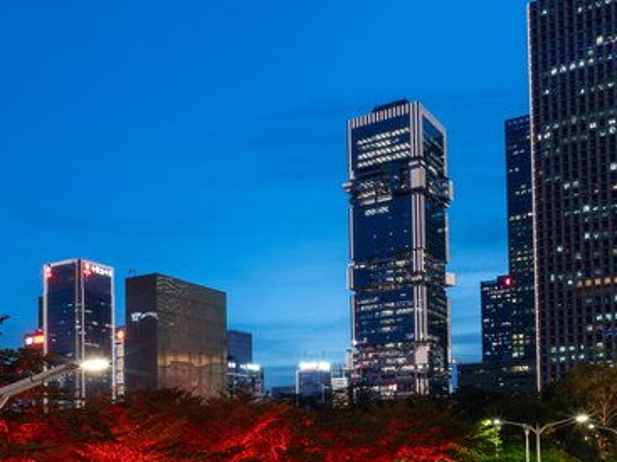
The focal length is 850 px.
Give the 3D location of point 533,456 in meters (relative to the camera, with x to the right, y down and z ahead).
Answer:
(16.58, 16.78, 62.52)

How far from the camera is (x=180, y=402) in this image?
57.0 metres

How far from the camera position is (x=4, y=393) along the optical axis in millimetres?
15266

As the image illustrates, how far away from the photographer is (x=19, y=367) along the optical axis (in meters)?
23.8

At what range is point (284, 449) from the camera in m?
43.1

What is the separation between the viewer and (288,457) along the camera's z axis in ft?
135

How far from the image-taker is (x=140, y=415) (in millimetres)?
33196

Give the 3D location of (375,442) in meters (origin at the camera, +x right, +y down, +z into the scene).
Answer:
(3.73, 11.99, 47.37)

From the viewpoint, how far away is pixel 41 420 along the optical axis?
25032mm

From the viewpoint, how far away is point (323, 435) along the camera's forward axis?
48.4 metres

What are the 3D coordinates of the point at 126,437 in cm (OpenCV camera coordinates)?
(-640, 731, 2942)

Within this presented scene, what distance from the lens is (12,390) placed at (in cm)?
1527
